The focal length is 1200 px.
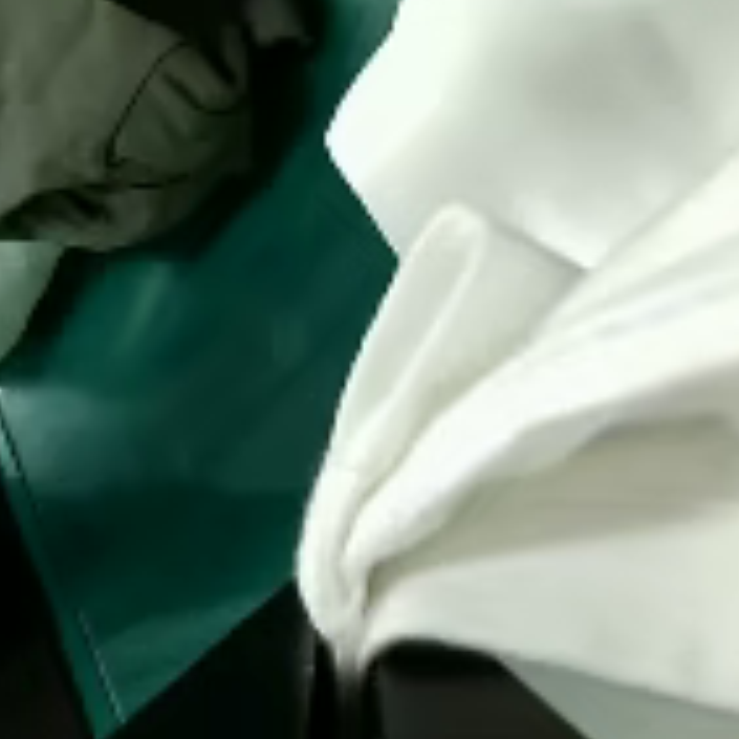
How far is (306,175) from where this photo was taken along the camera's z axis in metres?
0.50

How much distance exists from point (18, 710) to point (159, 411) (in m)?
0.17

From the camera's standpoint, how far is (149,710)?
0.387 ft

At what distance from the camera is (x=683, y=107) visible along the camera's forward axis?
14.50 inches

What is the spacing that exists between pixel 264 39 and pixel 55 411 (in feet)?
0.72

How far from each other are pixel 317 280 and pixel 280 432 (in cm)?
6.4

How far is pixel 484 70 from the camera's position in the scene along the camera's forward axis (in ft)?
1.29

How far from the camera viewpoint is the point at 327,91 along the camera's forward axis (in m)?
0.50

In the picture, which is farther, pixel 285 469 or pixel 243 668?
pixel 285 469

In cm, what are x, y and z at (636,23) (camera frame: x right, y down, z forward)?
(8.1, -10.5, 37.7)

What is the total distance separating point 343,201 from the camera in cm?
48.6

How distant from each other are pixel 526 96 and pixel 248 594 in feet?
0.76

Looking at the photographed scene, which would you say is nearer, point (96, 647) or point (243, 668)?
point (243, 668)

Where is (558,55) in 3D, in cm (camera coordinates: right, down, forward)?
(5.8, -9.8, 38.4)

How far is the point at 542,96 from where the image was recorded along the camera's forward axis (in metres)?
0.39

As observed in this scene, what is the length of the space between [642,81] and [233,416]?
0.22 m

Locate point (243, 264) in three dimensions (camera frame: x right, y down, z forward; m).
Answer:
(-0.055, -0.045, 0.519)

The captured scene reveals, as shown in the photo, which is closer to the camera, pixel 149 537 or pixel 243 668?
pixel 243 668

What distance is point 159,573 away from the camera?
533 millimetres

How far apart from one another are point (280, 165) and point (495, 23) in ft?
0.47

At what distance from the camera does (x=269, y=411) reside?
0.50 metres
